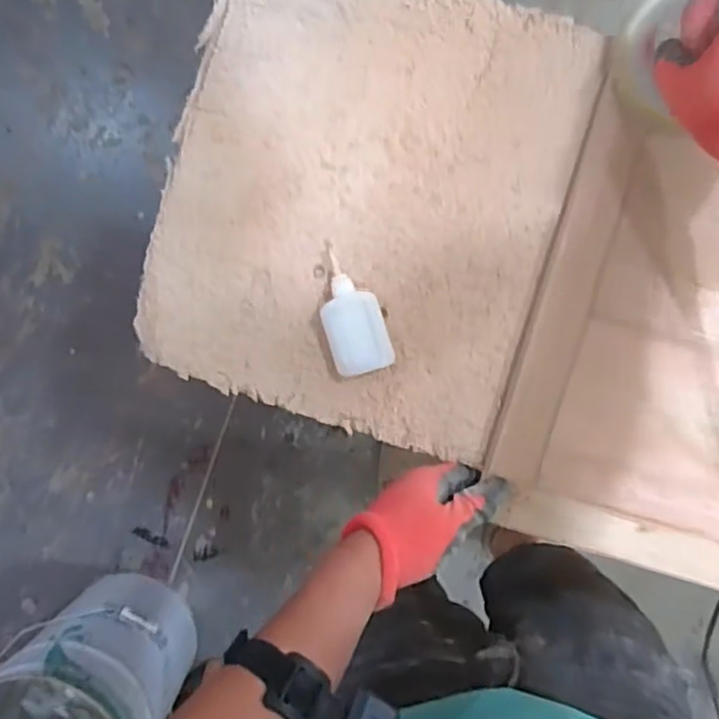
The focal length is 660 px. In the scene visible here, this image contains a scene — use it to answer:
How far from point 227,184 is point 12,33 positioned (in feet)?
3.49

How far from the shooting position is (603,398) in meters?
0.52

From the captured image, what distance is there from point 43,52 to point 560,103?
3.738 ft

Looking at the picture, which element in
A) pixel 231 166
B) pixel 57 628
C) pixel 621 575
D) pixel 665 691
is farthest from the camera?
pixel 621 575

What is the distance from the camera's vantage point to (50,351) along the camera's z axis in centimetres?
133.5

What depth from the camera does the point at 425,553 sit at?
19.27 inches

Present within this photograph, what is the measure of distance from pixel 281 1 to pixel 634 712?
2.049ft

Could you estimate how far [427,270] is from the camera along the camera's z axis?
0.52 metres

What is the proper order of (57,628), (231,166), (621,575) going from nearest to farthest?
(231,166), (57,628), (621,575)

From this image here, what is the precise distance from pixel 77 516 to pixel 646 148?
129.1 cm

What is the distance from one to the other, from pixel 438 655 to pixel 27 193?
3.879 ft

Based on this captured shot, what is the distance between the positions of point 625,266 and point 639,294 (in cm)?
2.4

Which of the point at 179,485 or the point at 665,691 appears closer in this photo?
the point at 665,691

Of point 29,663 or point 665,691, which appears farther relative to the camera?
point 29,663

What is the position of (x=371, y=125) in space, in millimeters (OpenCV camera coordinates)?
(9, -183, 501)

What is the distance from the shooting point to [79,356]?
4.381ft

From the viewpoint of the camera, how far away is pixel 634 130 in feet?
1.58

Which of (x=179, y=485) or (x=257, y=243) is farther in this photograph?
(x=179, y=485)

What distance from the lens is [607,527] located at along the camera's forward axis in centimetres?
53.3

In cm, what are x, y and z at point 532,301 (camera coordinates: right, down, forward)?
(13.7, -4.7, 51.7)

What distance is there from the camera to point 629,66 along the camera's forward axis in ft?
1.55

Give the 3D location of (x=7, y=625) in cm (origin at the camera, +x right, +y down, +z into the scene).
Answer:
(-74.9, 56.4, 142.8)

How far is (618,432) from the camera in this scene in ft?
1.70
